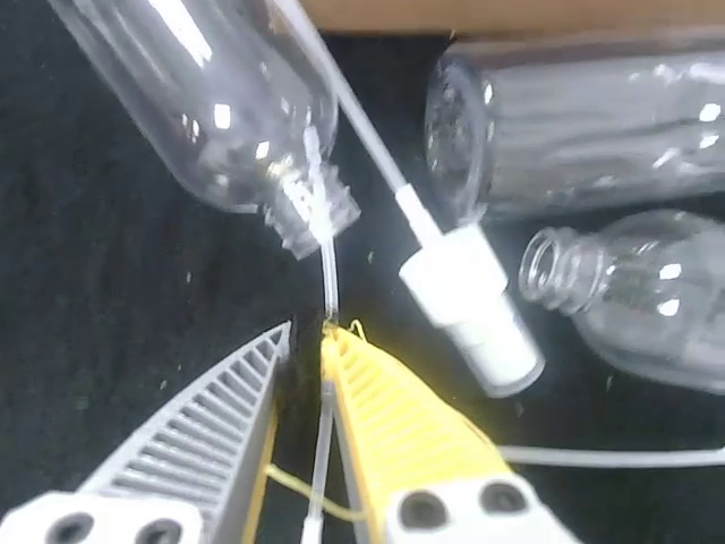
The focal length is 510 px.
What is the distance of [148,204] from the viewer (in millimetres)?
145

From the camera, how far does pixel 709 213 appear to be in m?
0.160

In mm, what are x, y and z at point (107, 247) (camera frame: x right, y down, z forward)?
(-67, -5, 142)

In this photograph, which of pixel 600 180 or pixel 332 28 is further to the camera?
pixel 332 28

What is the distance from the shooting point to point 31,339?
0.449 ft

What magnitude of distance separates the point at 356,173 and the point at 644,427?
112 mm

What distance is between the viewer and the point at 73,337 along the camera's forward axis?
0.138 m

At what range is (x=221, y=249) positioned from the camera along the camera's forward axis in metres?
0.145

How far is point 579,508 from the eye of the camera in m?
0.146

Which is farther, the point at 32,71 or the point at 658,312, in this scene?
the point at 32,71

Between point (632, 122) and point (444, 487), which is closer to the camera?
point (444, 487)

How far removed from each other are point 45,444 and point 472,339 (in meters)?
0.114

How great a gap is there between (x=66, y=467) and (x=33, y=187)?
0.076 metres

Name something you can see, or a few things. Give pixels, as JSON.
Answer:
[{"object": "thin tube", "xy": [326, 273]}]

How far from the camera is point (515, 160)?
0.384 feet

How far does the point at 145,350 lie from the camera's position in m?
0.139

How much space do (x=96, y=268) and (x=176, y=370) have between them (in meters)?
0.035

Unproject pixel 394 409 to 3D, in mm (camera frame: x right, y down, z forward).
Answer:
(8, 28, 100)
